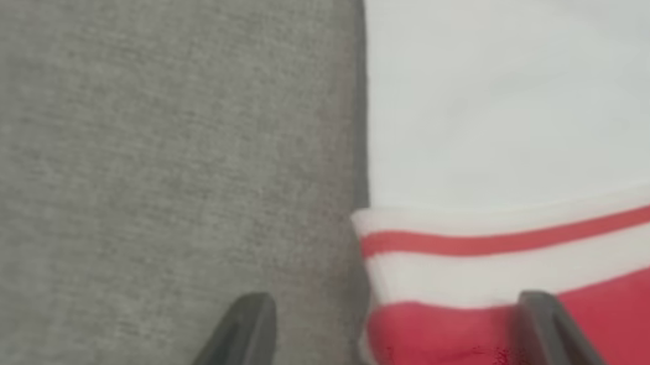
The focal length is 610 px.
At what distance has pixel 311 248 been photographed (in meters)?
0.110

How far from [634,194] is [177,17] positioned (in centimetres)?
10.5

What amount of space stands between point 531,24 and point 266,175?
0.085m

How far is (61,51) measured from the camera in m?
0.121

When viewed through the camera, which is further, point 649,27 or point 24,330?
point 649,27

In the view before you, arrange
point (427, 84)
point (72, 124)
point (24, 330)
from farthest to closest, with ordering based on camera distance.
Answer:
point (427, 84) > point (72, 124) > point (24, 330)

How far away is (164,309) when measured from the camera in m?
0.099

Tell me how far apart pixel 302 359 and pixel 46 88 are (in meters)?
0.065

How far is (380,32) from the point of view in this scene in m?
0.145

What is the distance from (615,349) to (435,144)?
0.182 feet

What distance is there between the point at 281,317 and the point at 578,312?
0.056 meters

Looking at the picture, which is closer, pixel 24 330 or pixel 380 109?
pixel 24 330

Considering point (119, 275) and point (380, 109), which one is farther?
point (380, 109)

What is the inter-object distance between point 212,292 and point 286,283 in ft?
0.041

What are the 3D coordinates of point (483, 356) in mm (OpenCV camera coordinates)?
(27, 30, 100)

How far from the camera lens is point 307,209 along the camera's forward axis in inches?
4.50

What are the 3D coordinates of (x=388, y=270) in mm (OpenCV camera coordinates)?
(11, 15, 106)

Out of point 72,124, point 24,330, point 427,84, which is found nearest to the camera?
point 24,330

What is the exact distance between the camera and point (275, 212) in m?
0.113

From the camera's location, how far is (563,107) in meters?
0.142

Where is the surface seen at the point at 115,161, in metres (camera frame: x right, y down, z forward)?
(-0.035, -0.003, 0.111)

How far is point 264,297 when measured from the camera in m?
0.094

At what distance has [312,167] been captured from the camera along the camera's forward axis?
12.0cm
